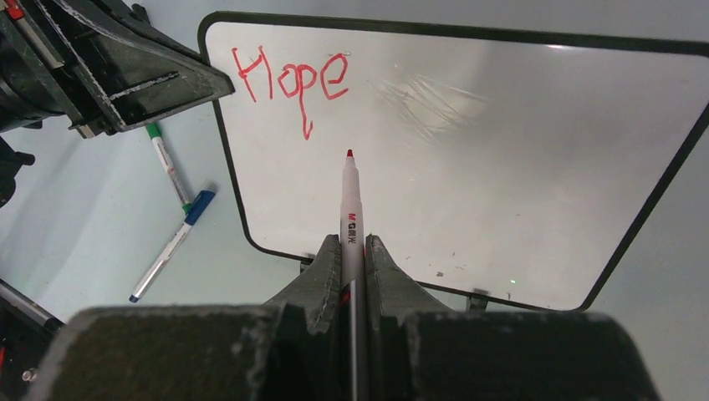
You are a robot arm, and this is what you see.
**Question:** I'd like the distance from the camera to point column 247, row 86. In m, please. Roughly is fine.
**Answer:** Point column 247, row 86 sits about 0.25 metres away.

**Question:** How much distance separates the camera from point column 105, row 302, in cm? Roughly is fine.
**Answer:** Around 39 centimetres.

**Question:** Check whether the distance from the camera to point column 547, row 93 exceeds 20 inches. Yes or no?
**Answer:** no

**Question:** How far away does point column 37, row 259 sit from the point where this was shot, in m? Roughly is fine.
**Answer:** It's roughly 0.42 metres from the lens.

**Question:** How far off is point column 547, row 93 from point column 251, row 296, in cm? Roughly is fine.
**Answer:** Just about 31 centimetres.

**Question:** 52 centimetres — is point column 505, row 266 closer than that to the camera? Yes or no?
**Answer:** yes

